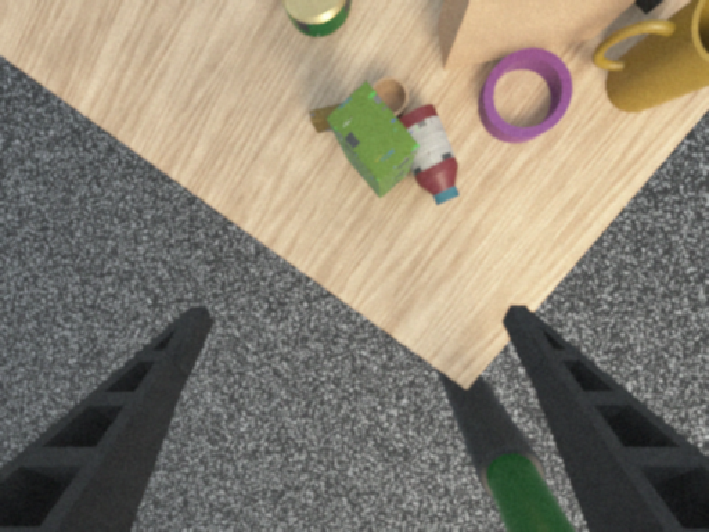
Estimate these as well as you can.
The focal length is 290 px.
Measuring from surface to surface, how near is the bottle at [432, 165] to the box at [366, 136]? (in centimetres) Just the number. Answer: 0.6
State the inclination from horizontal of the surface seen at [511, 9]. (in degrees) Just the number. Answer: 90
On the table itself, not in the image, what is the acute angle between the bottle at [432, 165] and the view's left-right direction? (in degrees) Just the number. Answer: 66
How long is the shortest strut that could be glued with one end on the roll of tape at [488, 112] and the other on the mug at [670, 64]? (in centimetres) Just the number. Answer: 2.1
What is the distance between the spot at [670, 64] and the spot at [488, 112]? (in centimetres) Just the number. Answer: 15.7
